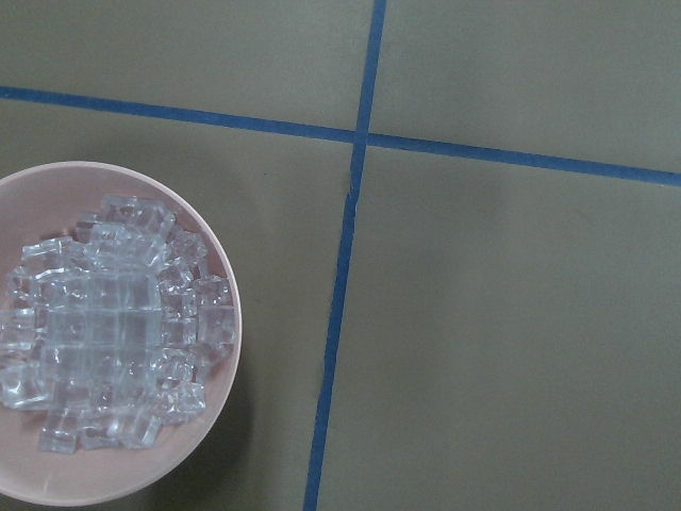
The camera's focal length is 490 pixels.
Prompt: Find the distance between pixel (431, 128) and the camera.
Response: 15.6 in

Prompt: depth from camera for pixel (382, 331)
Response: 15.2 in

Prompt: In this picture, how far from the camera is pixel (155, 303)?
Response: 13.1 in

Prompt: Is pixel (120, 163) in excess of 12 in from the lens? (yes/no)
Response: yes

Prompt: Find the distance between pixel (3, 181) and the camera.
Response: 11.6 in

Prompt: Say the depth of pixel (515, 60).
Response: 15.7 in

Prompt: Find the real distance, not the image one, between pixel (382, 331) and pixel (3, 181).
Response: 10.7 in

